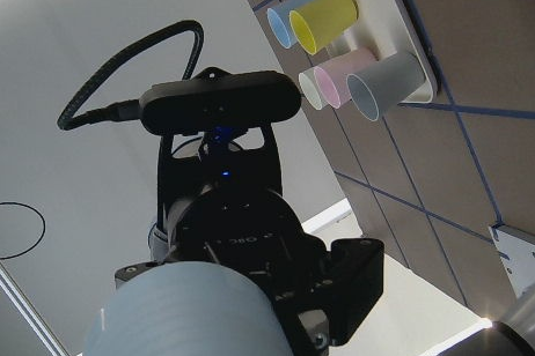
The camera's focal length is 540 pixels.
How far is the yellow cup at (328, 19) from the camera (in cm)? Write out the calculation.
Actual span ~ 9.9 cm
Edges: (295, 36), (355, 6)
Apparent span = sqrt((355 - 295)**2 + (36 - 6)**2) = 67 px
Depth = focal length * actual span / apparent span = 540 * 9.9 / 67 = 79.8 cm
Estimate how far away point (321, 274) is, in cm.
22.4
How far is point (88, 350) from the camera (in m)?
0.168
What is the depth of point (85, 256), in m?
2.417
